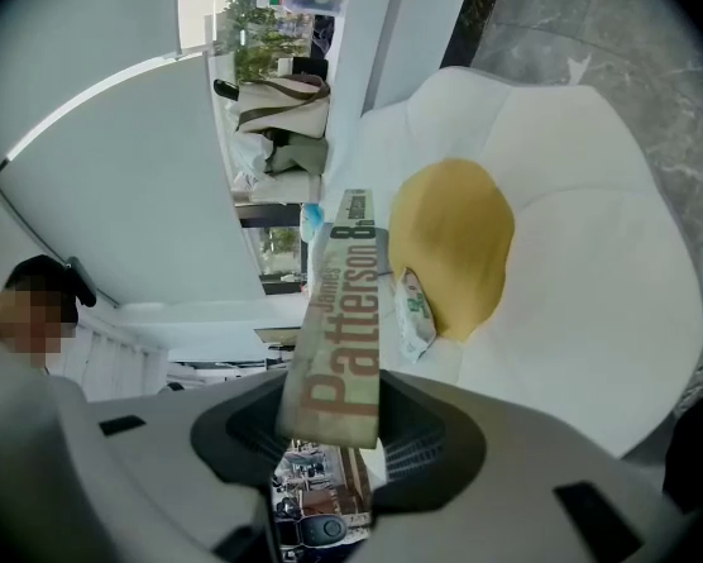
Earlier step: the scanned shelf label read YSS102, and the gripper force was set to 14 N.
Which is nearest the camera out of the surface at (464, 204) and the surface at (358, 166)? the surface at (464, 204)
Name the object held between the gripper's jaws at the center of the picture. A James Patterson book
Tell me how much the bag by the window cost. I can't tell what the bag cost from a photo.
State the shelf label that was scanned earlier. The scanned shelf label was YSS102.
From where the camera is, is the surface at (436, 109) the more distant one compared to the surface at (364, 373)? yes
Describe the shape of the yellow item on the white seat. Rounded, like an irregular oval
